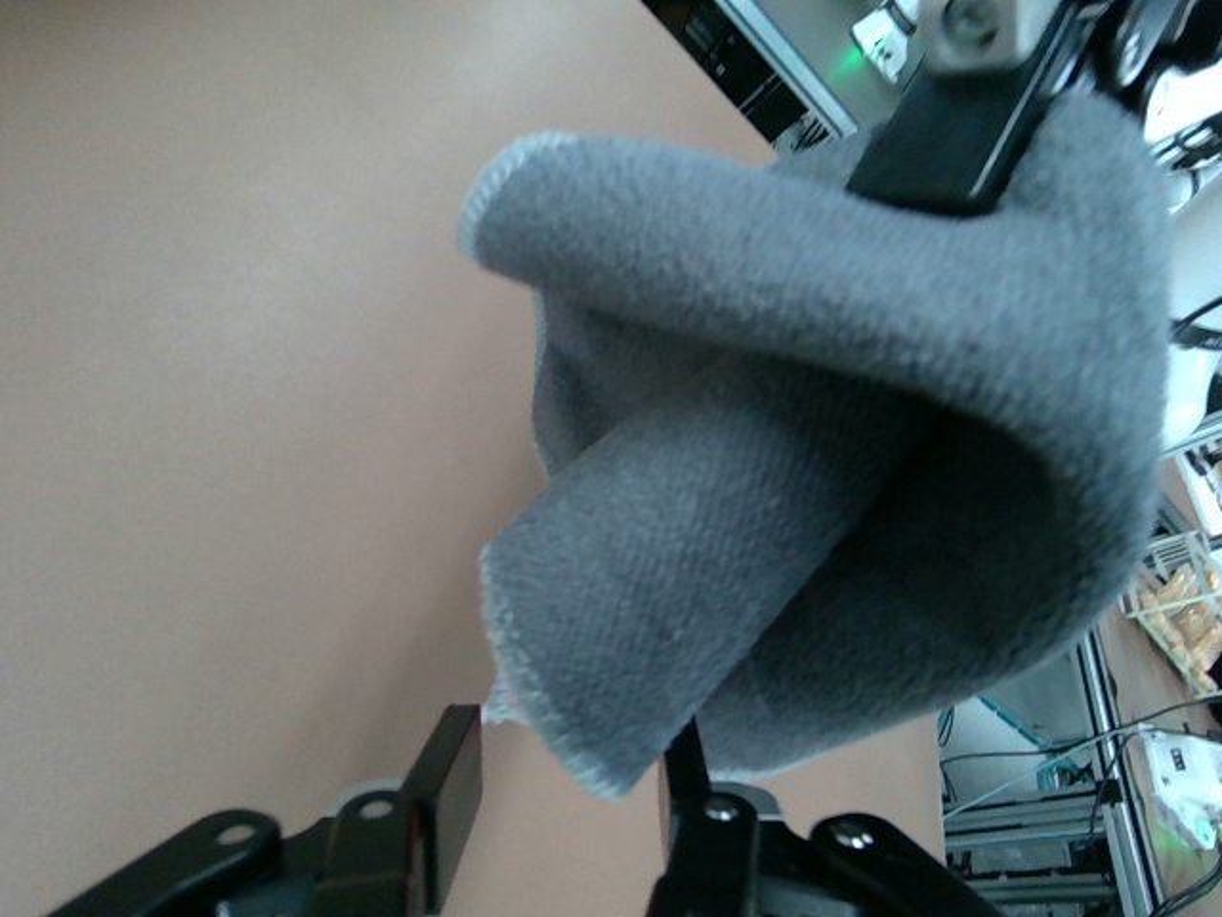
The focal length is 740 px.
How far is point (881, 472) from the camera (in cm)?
12.3
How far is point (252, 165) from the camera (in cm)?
59.5
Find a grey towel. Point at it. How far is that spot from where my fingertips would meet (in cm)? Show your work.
Where the fingertips would meet: at (570, 746), depth: about 16.4 cm
Grey towel: at (823, 442), depth: about 12.0 cm
Ahead = object depth - fingertip depth = 12.0 - 16.4 = -4.4 cm
Right of the fingertips: about 4.4 cm
Down from the fingertips: about -6.6 cm
Straight-line distance = sqrt(ahead^2 + right^2 + down^2) = sqrt((-4.4)^2 + 4.4^2 + (-6.6)^2) = 9.1 cm
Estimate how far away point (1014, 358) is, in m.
0.096
